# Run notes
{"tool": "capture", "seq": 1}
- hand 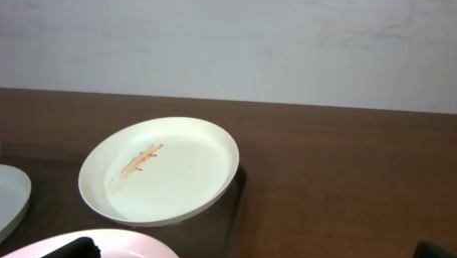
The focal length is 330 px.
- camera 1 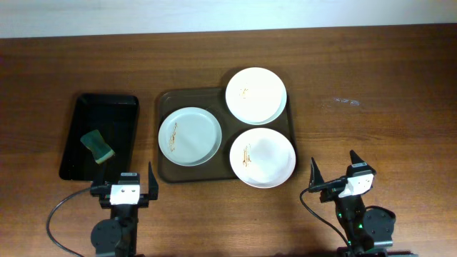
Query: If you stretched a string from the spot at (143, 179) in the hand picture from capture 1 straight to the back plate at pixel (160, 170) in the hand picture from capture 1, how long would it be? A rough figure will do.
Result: ~1 inch
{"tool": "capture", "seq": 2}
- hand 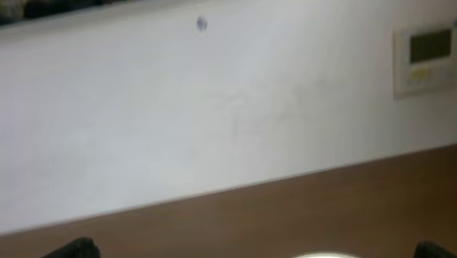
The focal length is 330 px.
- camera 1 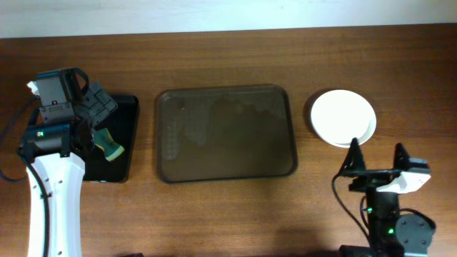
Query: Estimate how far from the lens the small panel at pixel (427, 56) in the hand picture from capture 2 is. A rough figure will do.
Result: That's 23 inches.
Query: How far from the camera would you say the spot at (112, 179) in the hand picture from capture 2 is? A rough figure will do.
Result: About 27 inches.
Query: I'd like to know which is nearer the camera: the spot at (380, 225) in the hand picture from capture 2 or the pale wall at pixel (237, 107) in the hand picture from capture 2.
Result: The closer one is the spot at (380, 225) in the hand picture from capture 2.
